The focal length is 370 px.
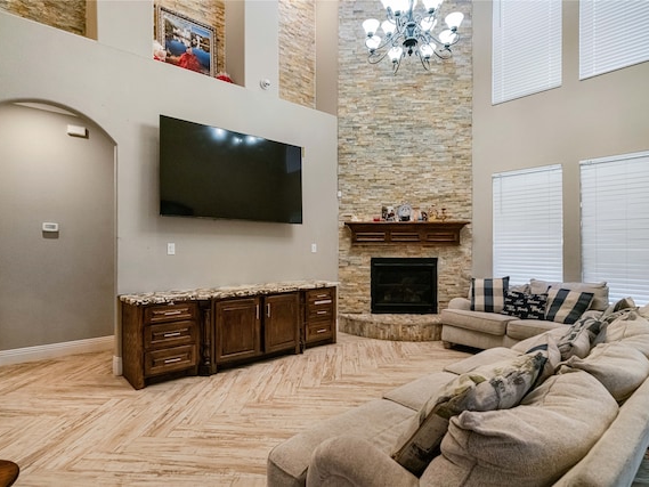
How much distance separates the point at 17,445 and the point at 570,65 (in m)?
6.63

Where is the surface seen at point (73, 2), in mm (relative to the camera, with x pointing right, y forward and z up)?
(-2801, 4066, 2683)

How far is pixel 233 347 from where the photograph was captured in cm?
373

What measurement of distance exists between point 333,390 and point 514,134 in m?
4.30

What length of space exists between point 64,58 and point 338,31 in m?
4.03

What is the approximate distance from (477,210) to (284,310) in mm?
3334

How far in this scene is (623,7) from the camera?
434 centimetres

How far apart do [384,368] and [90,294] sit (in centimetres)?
356

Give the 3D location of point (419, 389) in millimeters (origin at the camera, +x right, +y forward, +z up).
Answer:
(539, 2104, -834)

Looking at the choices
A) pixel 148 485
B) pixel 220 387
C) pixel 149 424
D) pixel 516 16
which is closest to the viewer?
pixel 148 485

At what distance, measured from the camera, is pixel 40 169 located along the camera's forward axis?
4.05 m

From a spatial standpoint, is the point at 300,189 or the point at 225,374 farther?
the point at 300,189

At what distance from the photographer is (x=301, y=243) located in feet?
17.0

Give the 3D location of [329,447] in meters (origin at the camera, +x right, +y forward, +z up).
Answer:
(0.01, 1.23, -0.68)

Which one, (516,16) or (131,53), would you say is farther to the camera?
(516,16)

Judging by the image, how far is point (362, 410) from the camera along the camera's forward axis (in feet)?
6.09

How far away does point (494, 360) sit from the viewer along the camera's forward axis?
2498 millimetres

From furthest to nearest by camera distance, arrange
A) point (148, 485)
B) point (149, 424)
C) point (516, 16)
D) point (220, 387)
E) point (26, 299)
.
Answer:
point (516, 16) → point (26, 299) → point (220, 387) → point (149, 424) → point (148, 485)

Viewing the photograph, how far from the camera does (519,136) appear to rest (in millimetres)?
5134

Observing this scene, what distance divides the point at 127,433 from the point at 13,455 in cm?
61

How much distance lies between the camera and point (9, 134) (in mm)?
3876

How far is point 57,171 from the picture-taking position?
13.6 ft

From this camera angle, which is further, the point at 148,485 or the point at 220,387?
the point at 220,387
